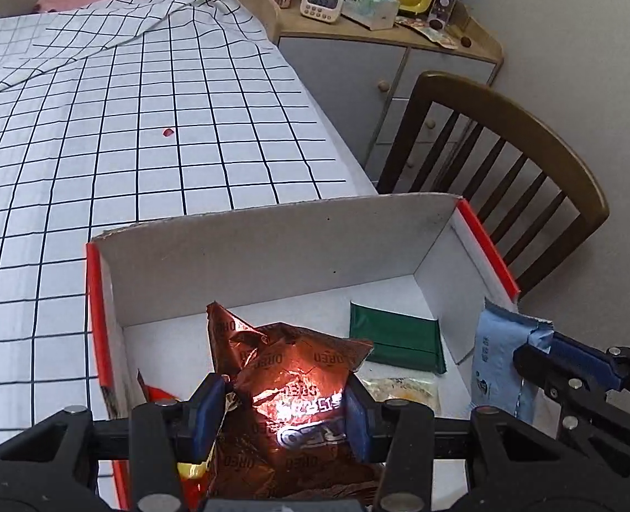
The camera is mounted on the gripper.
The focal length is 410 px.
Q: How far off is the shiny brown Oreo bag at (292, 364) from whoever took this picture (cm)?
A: approximately 14.2 cm
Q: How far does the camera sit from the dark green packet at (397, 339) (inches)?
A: approximately 13.3 in
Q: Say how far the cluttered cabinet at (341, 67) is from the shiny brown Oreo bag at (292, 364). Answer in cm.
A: approximately 75.1 cm
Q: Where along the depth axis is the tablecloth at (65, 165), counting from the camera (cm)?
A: approximately 39.4 cm
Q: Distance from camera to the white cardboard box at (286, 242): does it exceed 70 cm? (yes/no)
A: no
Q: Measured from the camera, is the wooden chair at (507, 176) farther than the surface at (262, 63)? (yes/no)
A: yes
